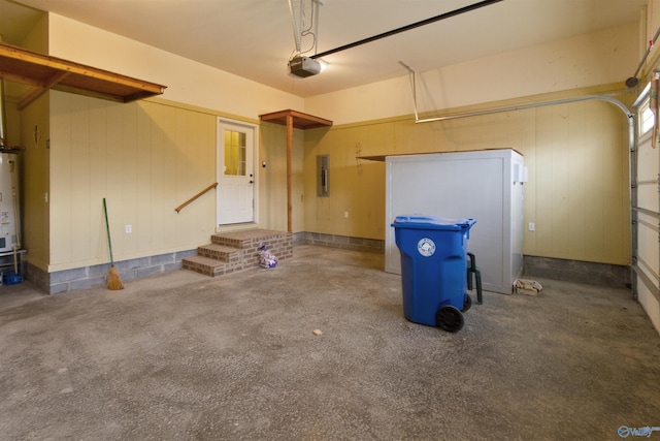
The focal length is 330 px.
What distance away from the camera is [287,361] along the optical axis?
2.53 metres

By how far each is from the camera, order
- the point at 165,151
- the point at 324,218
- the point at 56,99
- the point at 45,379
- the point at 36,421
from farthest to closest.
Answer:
the point at 324,218, the point at 165,151, the point at 56,99, the point at 45,379, the point at 36,421

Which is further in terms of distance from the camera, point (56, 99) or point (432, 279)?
point (56, 99)

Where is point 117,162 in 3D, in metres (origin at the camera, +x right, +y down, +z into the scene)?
(-3.10, -0.84, 4.86)

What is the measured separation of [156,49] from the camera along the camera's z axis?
17.2 ft

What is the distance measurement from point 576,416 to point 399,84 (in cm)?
594

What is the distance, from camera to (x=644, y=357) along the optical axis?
2.58m

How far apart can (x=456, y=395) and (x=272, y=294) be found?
2.58 metres

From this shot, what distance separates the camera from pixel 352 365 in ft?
8.16

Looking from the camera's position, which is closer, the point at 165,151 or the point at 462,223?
the point at 462,223

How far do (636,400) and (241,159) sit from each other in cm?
640

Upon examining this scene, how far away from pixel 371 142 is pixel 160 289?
15.6 feet

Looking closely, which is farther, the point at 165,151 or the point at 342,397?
the point at 165,151

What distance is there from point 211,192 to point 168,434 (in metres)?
4.85

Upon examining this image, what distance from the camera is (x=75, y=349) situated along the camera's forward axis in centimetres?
274

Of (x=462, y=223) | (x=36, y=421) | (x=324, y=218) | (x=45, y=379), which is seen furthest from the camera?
(x=324, y=218)

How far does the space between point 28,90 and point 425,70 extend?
20.6 ft

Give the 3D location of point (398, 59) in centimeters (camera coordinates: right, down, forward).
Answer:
(117, -274, 568)

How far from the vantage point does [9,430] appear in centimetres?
181

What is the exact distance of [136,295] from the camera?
4.17 m

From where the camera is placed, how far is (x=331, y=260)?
619cm

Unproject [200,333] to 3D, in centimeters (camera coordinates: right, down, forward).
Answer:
(-119, 103, 307)

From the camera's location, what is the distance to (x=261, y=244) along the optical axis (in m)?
5.80
